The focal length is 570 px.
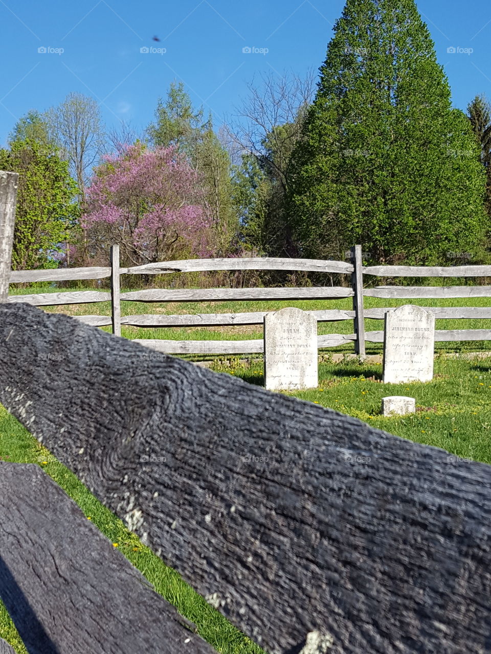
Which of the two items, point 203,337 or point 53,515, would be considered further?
point 203,337

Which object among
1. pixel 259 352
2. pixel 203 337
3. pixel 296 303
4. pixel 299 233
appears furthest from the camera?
pixel 299 233

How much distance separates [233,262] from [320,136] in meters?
15.1

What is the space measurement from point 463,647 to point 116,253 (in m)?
9.36

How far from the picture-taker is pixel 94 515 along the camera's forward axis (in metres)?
4.09

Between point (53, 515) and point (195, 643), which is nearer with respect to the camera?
point (195, 643)

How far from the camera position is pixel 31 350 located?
140cm

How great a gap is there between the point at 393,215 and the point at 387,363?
47.8 ft

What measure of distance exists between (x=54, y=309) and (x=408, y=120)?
15070 mm

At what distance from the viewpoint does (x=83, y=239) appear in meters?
26.2

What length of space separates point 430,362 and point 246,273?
1270 cm

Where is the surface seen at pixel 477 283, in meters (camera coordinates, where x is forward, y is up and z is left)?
(24.23, 1.85, -9.84)

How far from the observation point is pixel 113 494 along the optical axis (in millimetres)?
890

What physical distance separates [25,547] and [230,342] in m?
8.07

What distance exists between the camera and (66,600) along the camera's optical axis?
46.8 inches

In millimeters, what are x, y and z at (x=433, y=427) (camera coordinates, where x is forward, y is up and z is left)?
(5949, -1046, -1962)

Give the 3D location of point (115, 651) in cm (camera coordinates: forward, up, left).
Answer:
(95, -54, 22)

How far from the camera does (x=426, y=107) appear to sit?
22.2m

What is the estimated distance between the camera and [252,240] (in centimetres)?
2988

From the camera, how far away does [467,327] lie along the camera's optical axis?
14352 mm

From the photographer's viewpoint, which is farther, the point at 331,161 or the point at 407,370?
the point at 331,161

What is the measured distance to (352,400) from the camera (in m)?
7.33

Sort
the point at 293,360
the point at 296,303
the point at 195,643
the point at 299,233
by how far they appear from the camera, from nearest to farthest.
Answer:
the point at 195,643
the point at 293,360
the point at 296,303
the point at 299,233
